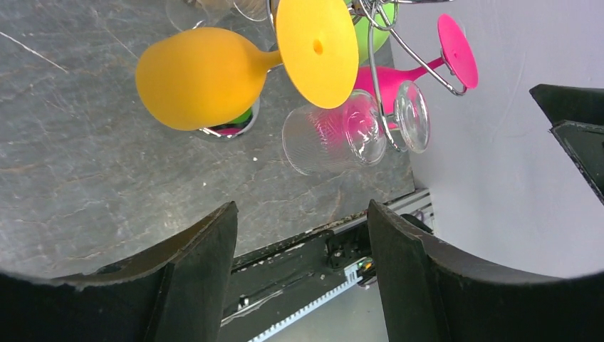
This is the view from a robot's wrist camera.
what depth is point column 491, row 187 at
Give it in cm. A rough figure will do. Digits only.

75

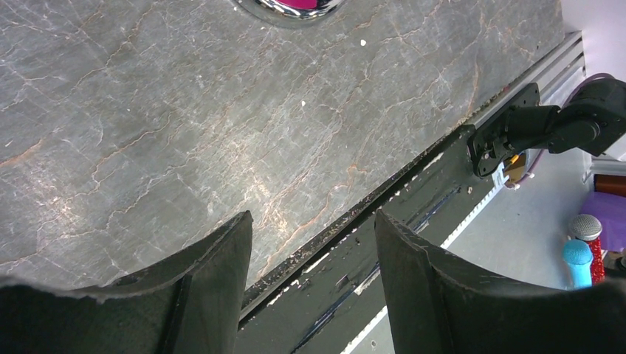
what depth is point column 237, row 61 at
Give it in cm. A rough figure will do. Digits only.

27

